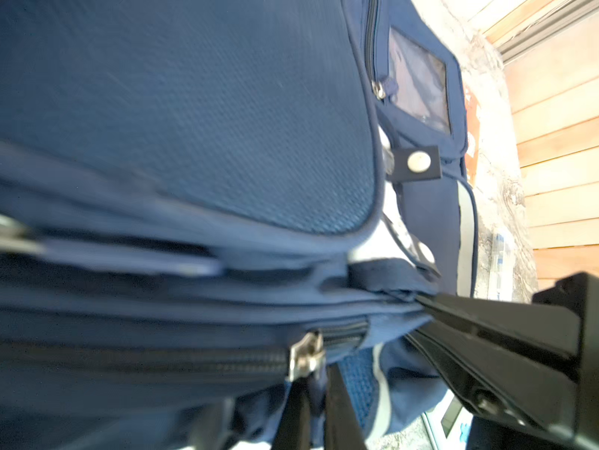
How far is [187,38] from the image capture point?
0.212ft

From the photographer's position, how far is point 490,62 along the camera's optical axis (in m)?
0.507

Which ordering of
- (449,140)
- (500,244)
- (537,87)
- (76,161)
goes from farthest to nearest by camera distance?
(537,87) > (500,244) > (449,140) > (76,161)

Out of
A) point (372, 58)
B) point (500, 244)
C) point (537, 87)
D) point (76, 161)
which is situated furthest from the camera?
point (537, 87)

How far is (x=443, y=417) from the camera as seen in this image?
25.7 cm

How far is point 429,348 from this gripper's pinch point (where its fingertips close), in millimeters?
77

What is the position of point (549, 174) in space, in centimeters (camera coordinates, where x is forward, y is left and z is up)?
(54.3, -57.8, 11.0)

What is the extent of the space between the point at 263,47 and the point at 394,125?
0.151 metres

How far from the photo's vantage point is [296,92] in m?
0.081

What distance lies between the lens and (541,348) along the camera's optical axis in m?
0.099

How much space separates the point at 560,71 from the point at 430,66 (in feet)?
1.800

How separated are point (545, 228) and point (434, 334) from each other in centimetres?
67.5

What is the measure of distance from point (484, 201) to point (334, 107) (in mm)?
438

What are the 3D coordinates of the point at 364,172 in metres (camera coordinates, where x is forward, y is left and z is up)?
(0.087, -0.023, 0.017)

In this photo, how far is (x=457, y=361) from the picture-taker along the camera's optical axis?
111 mm

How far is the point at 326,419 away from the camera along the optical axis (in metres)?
0.067

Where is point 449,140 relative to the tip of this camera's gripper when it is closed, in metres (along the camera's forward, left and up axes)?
(0.148, -0.143, 0.131)

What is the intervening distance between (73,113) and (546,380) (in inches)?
6.55

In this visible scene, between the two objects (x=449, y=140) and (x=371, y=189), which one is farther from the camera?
(x=449, y=140)

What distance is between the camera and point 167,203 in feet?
0.174

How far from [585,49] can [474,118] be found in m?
0.341

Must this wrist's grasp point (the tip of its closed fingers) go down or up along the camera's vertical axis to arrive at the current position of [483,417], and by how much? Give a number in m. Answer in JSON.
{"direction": "down", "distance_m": 0.039}

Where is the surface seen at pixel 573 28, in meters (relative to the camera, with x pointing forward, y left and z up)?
(0.502, -0.580, 0.388)

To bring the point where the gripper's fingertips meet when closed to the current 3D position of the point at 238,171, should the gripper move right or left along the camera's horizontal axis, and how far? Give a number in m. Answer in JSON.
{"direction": "left", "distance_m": 0.020}

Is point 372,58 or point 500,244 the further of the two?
point 500,244

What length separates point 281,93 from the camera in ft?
0.251
